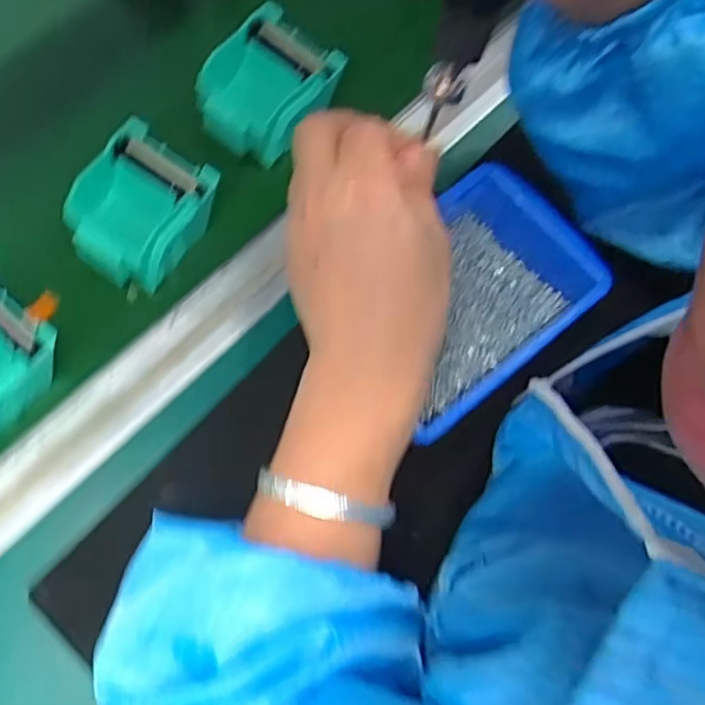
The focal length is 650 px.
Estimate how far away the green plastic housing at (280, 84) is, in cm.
44.7
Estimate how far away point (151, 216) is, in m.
0.397
